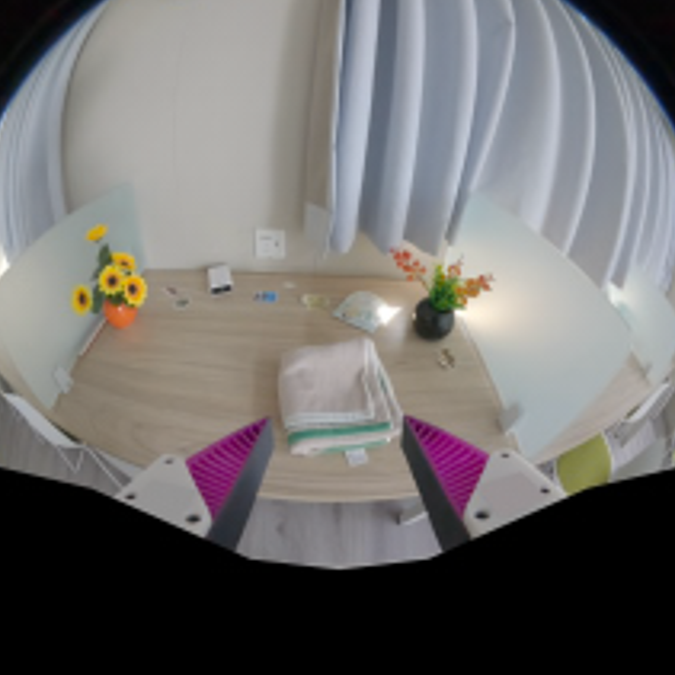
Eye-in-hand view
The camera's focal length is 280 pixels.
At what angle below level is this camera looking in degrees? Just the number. 44
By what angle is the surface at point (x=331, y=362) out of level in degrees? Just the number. 21
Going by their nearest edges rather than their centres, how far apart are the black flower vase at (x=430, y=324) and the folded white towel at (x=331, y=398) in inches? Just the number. 6.8
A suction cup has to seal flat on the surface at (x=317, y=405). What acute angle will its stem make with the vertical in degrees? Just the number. 7
